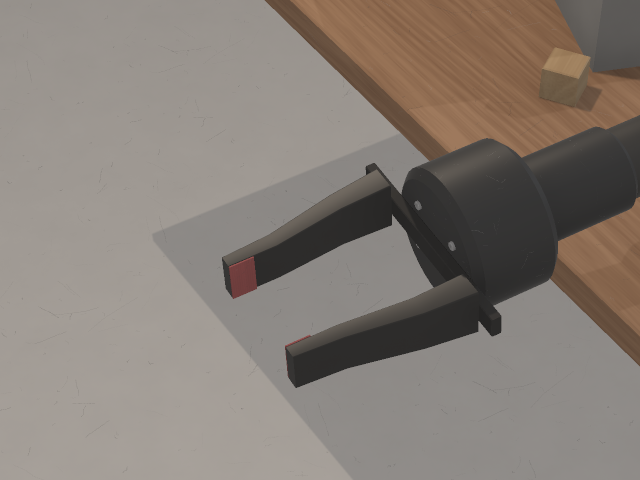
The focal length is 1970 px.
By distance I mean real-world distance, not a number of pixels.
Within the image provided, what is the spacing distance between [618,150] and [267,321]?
1251 mm

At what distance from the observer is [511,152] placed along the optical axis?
1.011 meters

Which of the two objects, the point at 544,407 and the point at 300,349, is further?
the point at 544,407

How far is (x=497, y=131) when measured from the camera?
153.9cm

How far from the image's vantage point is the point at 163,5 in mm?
2699

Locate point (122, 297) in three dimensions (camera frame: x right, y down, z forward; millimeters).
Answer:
(-228, 67, 2284)

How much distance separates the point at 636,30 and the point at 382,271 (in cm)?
79.5

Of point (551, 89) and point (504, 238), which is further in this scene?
point (551, 89)

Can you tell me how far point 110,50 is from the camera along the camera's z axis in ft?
8.607

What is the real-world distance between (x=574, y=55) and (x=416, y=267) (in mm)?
792

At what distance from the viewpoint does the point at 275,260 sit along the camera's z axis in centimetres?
102.1

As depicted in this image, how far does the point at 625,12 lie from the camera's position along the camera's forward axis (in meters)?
1.560

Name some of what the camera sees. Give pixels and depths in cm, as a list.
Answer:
- block (564,77): 154.7 cm

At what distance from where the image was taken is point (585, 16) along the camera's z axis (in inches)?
62.74

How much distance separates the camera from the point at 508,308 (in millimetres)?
2281

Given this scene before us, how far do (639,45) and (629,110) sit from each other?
0.061m

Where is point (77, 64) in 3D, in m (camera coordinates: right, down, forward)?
(-0.319, -0.231, 2.600)
